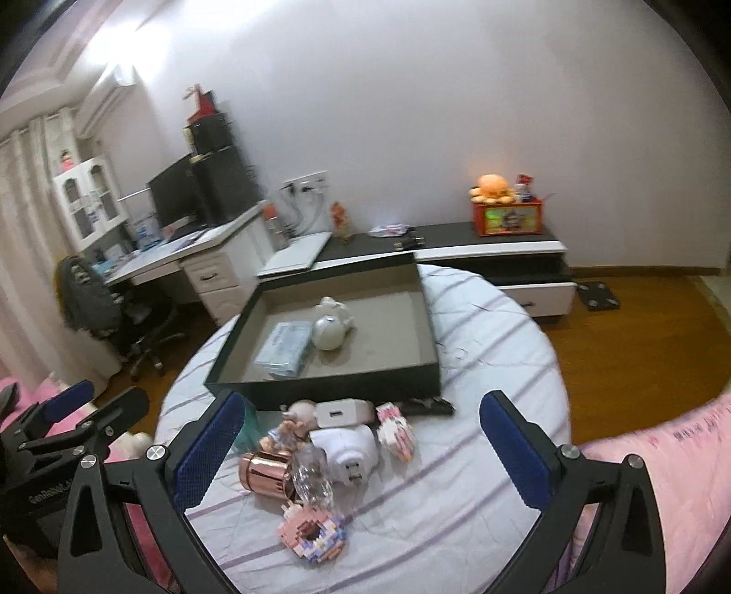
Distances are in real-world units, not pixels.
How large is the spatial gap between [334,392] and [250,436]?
0.104 metres

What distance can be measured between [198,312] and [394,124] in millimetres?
2111

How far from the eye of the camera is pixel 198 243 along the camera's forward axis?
1.126 metres

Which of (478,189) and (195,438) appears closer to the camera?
(195,438)

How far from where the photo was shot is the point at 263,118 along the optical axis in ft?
3.908

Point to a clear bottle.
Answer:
(313, 475)

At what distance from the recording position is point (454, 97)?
3.263ft

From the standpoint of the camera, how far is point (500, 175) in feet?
3.904

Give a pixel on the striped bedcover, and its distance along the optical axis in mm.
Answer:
(457, 494), 196 mm

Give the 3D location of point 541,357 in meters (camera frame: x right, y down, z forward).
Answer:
(0.215, 0.053, 0.283)

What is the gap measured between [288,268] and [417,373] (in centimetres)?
117.6

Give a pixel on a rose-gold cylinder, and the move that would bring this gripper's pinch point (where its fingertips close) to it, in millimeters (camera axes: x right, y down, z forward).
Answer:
[265,473], offset (-87, 109, 87)

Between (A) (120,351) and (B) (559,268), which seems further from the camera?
(A) (120,351)

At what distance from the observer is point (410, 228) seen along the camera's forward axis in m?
1.378

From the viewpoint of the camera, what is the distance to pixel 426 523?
0.597 feet

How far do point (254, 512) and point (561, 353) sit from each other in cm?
130.5

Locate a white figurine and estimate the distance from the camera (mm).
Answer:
(330,327), 357 mm

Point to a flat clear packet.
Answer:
(283, 350)

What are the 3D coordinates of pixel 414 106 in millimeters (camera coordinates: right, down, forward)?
(256, -990, 1069)

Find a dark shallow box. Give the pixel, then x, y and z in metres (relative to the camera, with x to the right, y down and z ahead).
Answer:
(320, 389), at (-0.042, 0.079, 0.285)

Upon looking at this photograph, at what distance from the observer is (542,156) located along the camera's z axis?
106.0 cm

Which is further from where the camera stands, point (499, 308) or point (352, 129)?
point (352, 129)

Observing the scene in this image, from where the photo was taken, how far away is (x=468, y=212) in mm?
1359
